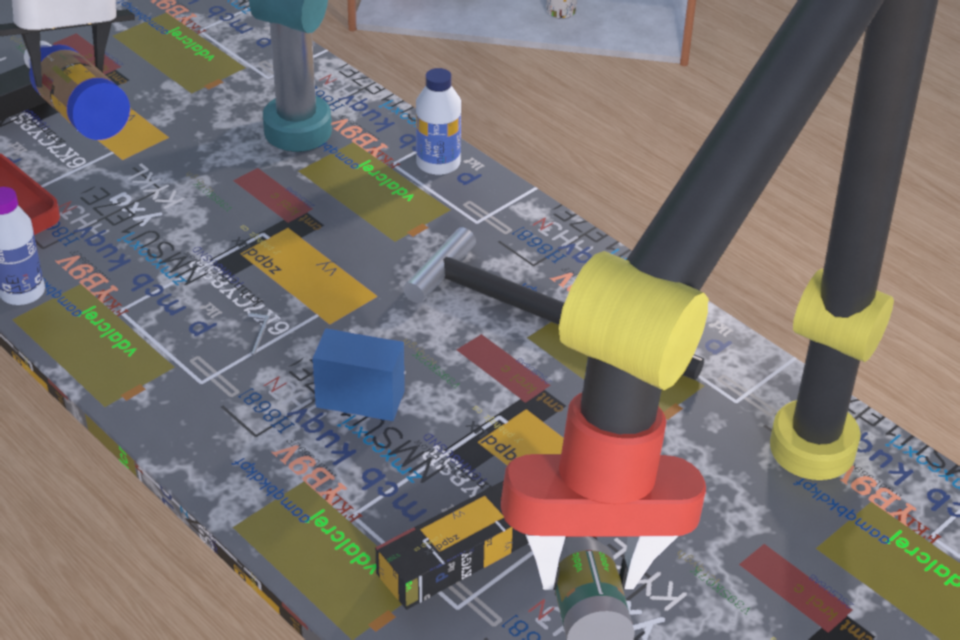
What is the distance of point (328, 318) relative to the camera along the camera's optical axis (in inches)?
69.54

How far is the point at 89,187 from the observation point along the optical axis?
1924 mm

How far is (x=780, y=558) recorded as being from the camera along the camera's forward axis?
1.536m

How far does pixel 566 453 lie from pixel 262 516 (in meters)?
0.572

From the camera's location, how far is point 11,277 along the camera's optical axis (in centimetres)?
174.6

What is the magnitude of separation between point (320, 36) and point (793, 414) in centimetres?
207.2

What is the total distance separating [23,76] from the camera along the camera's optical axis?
6.647 feet

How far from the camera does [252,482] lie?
159.3 cm

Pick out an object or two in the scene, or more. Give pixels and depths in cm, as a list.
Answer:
- block [359, 374]: 162.2 cm

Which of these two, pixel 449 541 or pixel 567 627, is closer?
pixel 567 627

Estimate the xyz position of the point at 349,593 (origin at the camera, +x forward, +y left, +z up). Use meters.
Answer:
(1.497, 0.119, -0.249)

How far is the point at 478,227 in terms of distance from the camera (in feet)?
6.181

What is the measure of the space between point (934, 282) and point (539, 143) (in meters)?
0.797

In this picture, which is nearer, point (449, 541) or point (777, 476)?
point (449, 541)

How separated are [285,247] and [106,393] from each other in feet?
0.934

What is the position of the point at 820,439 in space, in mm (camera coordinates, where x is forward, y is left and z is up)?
(1591, -329, -116)

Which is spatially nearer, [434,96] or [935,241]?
[434,96]

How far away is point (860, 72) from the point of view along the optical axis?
51.31 inches
